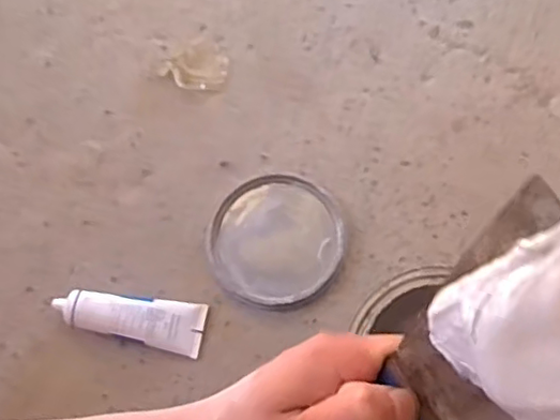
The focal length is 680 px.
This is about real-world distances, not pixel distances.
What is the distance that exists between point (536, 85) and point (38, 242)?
578 mm

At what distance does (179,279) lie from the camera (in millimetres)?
719

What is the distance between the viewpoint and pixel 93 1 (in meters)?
0.83

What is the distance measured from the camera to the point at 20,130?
788 millimetres

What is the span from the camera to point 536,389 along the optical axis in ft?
0.71

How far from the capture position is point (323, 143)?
0.75 meters

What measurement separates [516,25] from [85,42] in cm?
50.2

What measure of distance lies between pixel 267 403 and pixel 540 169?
0.55 m

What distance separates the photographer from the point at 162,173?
760mm

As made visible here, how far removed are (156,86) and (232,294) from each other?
25.5 centimetres

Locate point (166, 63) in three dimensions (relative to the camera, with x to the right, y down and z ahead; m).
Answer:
(-0.126, -0.163, 0.784)

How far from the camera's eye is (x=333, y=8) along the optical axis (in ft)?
2.62

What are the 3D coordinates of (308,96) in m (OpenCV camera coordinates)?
(0.034, -0.125, 0.763)

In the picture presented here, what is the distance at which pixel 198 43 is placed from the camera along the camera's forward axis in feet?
2.59

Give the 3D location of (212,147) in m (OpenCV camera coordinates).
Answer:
(-0.073, -0.068, 0.758)

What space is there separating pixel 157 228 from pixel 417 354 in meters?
0.51

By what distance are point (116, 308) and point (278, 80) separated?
0.30 m

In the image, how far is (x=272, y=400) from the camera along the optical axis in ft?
0.89
